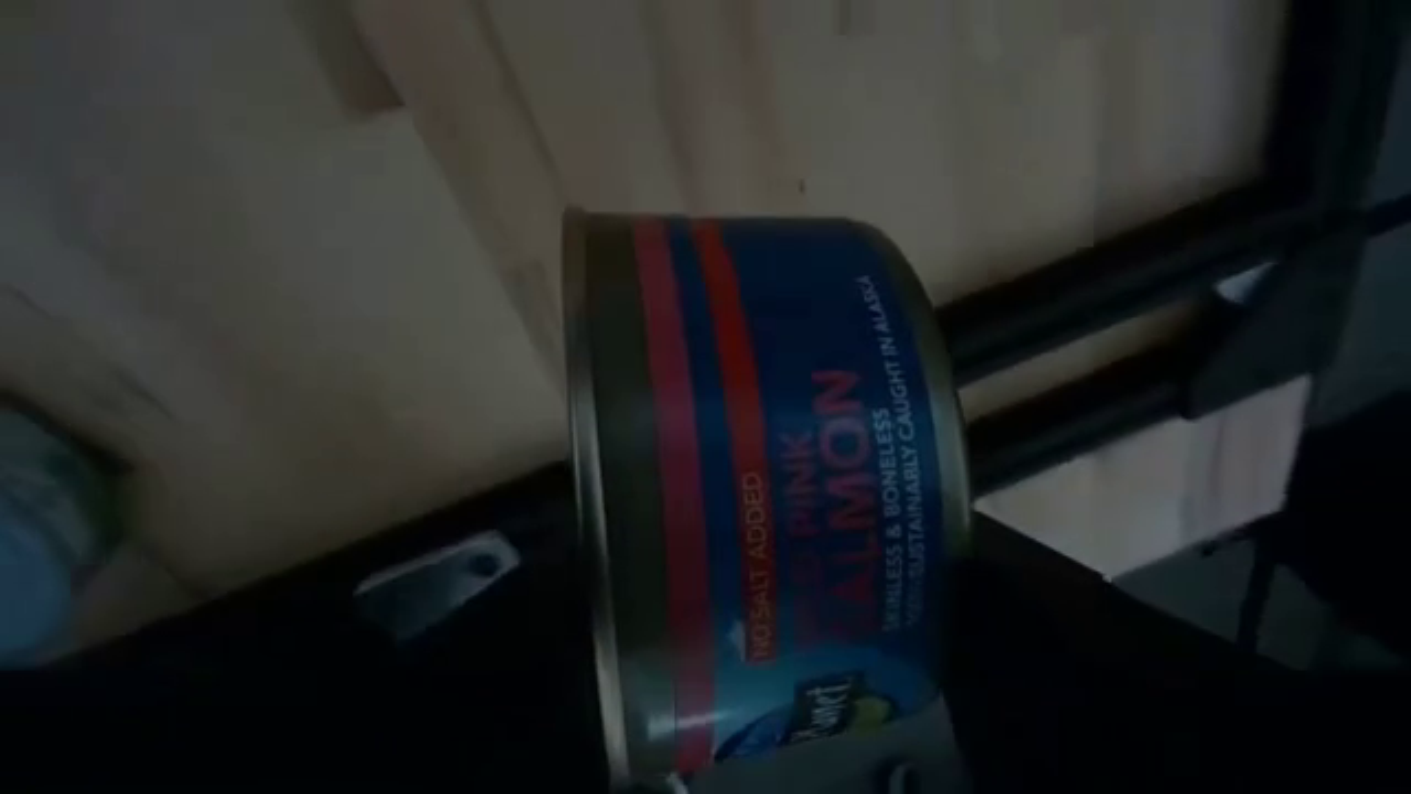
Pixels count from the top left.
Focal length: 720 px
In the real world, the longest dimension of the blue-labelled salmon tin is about 7 centimeters.
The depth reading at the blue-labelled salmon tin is 8 centimeters.
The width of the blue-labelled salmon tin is 4 centimeters.
